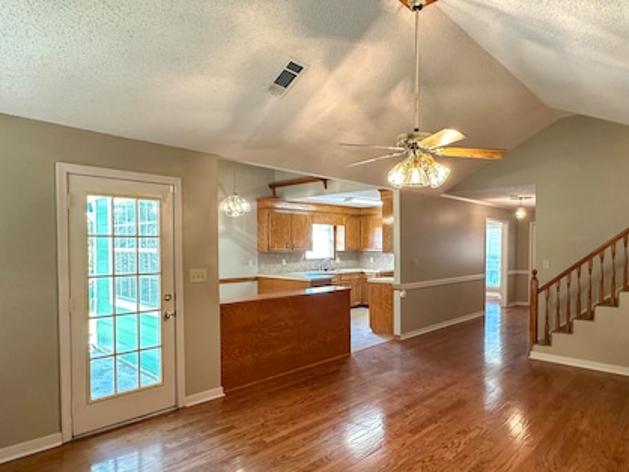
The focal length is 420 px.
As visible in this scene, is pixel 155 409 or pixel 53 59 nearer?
pixel 53 59

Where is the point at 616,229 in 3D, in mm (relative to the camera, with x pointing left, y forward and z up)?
(-3856, 5104, 79)

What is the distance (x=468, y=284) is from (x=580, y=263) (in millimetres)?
3072

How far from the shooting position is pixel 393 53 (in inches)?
136

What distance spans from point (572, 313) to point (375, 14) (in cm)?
469

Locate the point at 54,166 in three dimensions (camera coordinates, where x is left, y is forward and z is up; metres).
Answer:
(1.84, 3.24, 0.48)

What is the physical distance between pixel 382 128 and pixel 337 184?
2.83 metres

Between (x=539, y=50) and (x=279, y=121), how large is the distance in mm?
2117

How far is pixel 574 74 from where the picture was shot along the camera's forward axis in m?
3.15

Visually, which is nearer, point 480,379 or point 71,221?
point 71,221

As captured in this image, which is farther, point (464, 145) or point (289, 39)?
point (464, 145)

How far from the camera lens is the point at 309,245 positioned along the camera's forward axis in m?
8.72

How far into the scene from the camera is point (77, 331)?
3328 mm

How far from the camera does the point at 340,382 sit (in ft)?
14.5

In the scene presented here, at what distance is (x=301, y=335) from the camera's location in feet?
16.1

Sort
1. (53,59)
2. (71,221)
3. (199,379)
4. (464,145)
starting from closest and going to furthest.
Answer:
(53,59), (71,221), (199,379), (464,145)

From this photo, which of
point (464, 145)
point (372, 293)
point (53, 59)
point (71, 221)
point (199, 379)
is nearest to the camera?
point (53, 59)

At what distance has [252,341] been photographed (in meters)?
4.46

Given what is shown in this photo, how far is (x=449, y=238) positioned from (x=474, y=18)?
4828 mm

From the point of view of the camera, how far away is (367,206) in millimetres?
9406

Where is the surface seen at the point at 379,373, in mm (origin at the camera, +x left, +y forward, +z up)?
(-765, 4687, -1589)

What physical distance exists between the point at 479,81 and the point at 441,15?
129 centimetres

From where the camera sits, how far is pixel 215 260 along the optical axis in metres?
4.14
